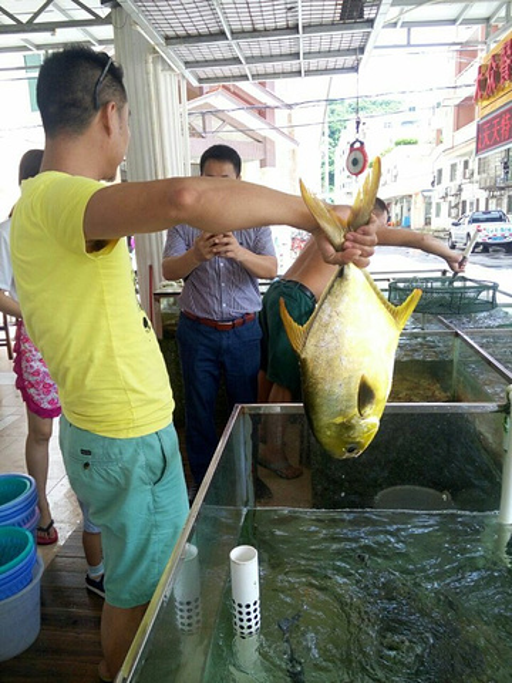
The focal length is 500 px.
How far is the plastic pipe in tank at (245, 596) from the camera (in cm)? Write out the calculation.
Edges: (242, 544), (247, 637)
Physical size ≈ 26.7 cm
Apparent size = √((247 − 242)² + (637 − 544)²) = 93 px
Distance from the camera = focal length × physical size / apparent size = 500 × 26.7 / 93 = 143.5 cm
